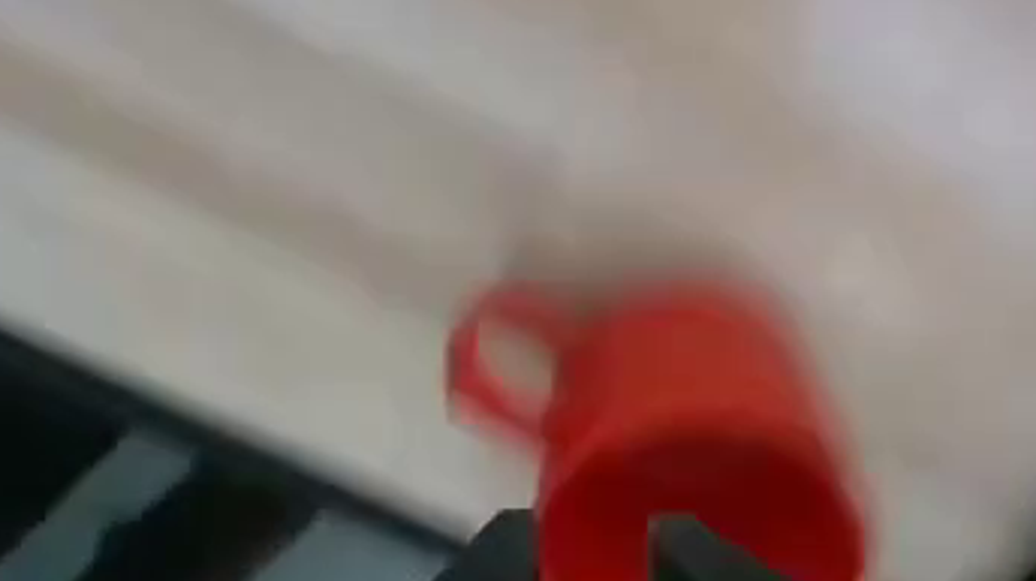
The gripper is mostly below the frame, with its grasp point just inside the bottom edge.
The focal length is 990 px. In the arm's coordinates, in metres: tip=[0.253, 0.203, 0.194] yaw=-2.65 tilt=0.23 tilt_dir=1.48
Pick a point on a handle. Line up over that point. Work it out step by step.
Handle: at (510, 308)
Where the gripper would land: (652, 79)
Offset right in the image ~ -0.041 m
Offset up in the image ~ -0.076 m
Image right, in the arm's axes = (cos(yaw), sin(yaw)) = (cos(-2.65), sin(-2.65)) = (-0.882, -0.472)
Image up, in the arm's axes = (-sin(yaw), cos(yaw)) = (0.472, -0.882)
Move = offset right * image right + offset up * image up = -0.041 * (-0.882, -0.472) + (-0.076) * (0.472, -0.882) = (0.000, 0.086) m
Target = tip + move = (0.253, 0.203) + (0.000, 0.086) = (0.253, 0.289) m
Distance to move = sqrt(0.000**2 + 0.086**2) = 0.086 m
Lined up already (within 0.02 m)? 0.086 >= 0.02, so no
